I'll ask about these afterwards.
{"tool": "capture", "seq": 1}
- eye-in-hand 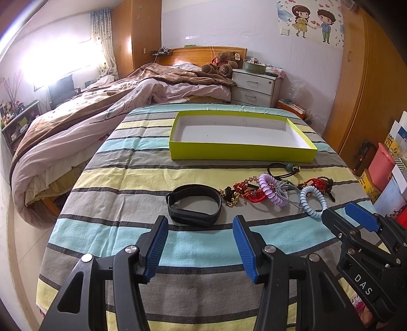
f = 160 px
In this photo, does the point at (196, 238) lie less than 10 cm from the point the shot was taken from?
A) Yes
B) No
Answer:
B
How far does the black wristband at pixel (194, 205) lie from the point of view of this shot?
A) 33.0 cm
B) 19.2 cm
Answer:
B
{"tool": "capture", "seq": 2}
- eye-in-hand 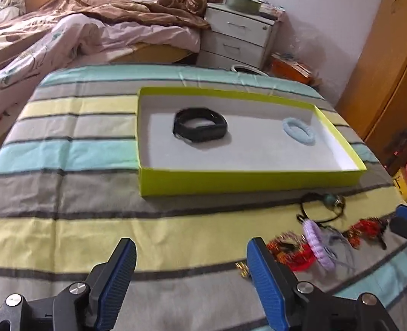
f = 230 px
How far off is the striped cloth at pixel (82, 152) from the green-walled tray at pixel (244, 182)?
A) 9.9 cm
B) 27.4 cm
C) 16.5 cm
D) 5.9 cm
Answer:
C
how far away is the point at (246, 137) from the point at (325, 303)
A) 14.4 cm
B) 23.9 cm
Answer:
B
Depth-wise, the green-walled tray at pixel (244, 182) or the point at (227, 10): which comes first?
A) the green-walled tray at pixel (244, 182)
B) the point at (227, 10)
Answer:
A
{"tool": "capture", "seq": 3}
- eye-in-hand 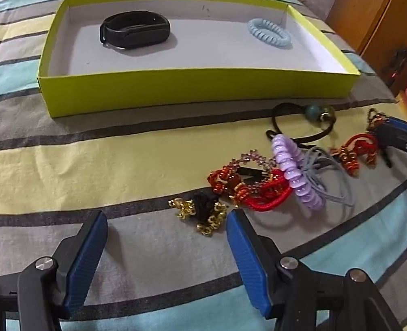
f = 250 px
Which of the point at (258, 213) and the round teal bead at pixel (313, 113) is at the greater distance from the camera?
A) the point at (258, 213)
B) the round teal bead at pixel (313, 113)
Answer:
B
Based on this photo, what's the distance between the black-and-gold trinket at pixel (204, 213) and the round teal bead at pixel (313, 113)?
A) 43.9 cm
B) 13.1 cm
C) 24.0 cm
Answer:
B
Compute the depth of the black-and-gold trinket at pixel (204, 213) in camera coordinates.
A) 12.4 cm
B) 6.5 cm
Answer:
A
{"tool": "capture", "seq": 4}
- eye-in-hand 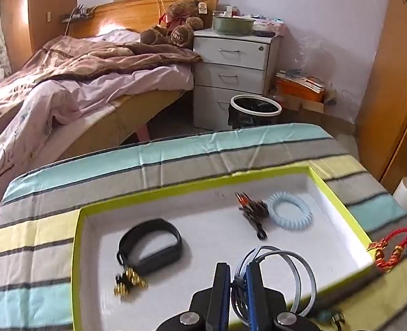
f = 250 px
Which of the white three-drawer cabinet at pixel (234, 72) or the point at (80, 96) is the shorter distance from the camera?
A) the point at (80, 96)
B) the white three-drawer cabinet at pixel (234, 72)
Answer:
A
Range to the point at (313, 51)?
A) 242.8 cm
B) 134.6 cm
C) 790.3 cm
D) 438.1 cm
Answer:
B
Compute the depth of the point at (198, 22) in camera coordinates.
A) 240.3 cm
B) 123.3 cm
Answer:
B
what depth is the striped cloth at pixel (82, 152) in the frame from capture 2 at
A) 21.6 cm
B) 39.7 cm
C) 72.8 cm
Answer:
A
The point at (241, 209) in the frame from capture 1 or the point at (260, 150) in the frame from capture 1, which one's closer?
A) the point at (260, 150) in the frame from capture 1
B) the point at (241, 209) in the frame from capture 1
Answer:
B
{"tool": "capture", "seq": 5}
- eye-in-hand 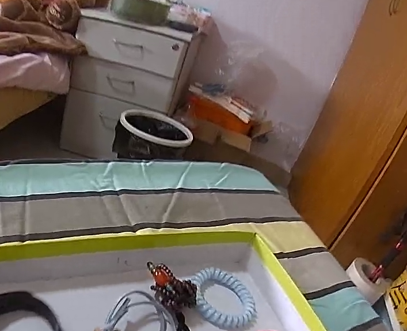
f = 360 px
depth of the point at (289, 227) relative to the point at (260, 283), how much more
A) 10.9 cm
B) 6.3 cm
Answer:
A
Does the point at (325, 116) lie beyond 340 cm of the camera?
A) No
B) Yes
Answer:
A
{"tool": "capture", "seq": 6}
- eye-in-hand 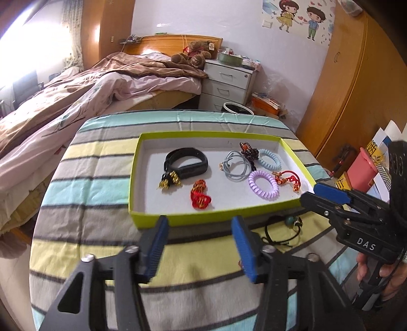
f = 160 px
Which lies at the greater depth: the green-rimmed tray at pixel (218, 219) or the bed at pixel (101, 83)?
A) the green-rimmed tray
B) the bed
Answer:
B
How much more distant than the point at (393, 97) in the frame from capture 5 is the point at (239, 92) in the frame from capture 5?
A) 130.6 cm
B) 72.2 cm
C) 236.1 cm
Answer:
B
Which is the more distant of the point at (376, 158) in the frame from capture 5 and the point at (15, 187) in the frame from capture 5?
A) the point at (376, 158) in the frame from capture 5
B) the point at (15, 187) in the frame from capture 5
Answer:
A
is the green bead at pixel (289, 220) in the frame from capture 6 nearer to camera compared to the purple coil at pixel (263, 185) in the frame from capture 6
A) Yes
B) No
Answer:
A
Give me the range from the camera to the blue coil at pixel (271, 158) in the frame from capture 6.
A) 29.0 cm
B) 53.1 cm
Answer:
A
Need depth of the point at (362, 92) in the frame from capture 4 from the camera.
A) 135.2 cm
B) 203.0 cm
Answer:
A
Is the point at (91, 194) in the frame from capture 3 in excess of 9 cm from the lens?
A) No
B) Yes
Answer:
B
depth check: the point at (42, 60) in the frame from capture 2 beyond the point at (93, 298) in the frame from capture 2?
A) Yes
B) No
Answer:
A
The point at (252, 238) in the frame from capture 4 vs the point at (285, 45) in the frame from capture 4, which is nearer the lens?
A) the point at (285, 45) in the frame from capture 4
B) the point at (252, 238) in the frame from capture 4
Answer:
B
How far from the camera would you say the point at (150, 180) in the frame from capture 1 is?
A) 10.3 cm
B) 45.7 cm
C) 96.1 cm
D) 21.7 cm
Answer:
D
